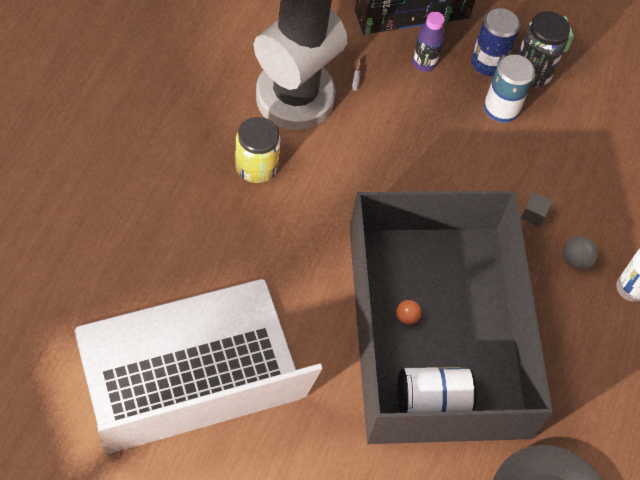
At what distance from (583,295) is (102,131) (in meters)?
0.873

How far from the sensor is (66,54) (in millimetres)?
2027

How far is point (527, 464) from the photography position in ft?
5.605

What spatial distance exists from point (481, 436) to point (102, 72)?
0.929 meters

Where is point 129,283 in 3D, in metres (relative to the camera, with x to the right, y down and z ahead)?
(-0.309, 0.071, 1.815)

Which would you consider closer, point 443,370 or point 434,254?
point 443,370

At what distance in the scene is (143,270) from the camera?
1.828m

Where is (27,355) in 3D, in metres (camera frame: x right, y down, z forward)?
(-0.456, 0.180, 1.740)

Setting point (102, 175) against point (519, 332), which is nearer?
point (519, 332)

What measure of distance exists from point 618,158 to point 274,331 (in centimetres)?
71.6

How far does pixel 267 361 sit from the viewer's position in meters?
1.755

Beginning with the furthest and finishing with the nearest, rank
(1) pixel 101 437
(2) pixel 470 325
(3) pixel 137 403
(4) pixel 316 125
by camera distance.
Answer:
(4) pixel 316 125 > (2) pixel 470 325 > (3) pixel 137 403 > (1) pixel 101 437

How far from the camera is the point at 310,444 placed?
5.603ft

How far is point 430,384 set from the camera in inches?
66.48

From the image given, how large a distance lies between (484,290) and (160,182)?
1.899 ft

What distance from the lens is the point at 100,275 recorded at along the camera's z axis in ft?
5.963

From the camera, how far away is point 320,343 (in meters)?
1.791
